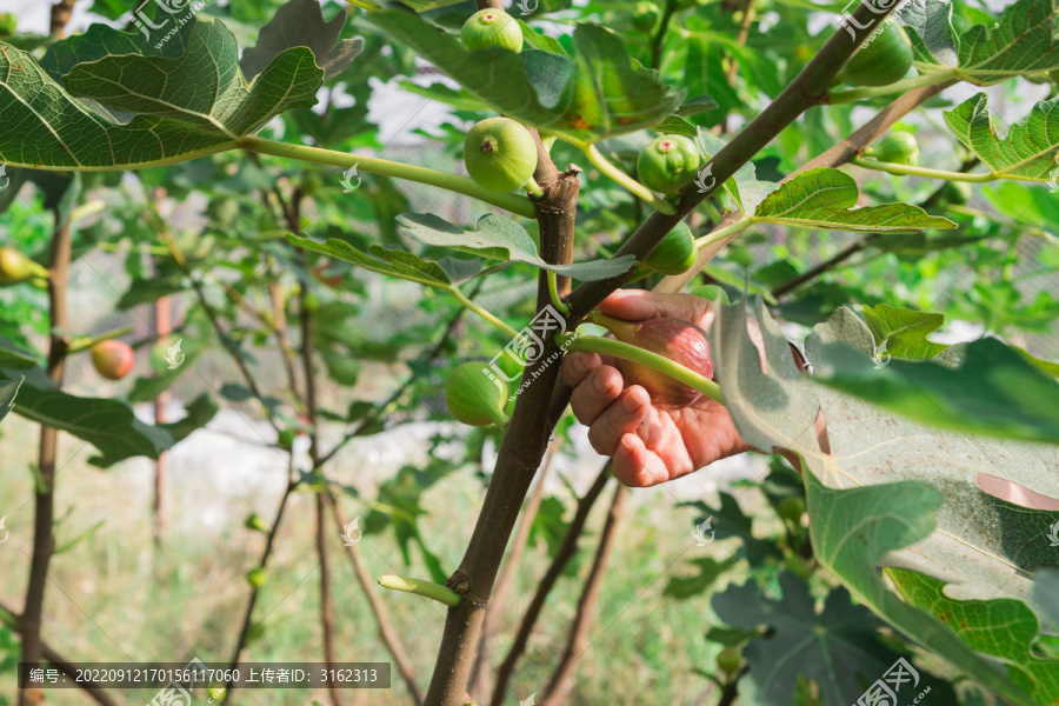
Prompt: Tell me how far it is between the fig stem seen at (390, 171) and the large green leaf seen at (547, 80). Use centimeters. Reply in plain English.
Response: The distance separating the fig stem seen at (390, 171) and the large green leaf seen at (547, 80) is roughly 10.6cm.

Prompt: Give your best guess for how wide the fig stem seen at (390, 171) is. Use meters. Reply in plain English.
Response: A gripper closing on the fig stem seen at (390, 171) needs an opening of about 0.008m.

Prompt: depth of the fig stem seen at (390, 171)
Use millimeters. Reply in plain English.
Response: The fig stem seen at (390, 171) lies at roughly 534mm from the camera.

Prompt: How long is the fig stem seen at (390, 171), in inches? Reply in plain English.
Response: Taking its longest dimension, the fig stem seen at (390, 171) measures about 5.9in.

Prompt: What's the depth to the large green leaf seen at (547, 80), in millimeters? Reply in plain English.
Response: From the viewpoint of this photo, the large green leaf seen at (547, 80) is 470mm away.

